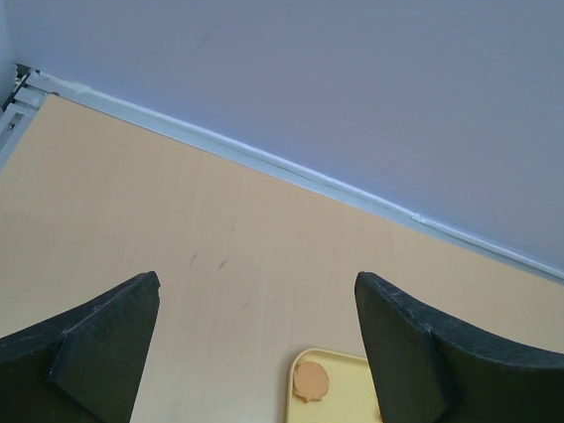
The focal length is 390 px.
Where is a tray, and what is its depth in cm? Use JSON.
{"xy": [347, 410], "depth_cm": 43.0}
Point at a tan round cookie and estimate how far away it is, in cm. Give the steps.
Position in the image: (310, 374)
Endpoints: (310, 361), (310, 400)
Size in the image = 400 - 361 = 39 px
Real size ~ 4.0 cm
Distance from the camera = focal length * real size / size in the image = 390 * 4.0 / 39 = 40.0 cm
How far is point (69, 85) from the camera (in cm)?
50.1
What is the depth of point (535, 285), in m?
0.69
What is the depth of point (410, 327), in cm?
9.5
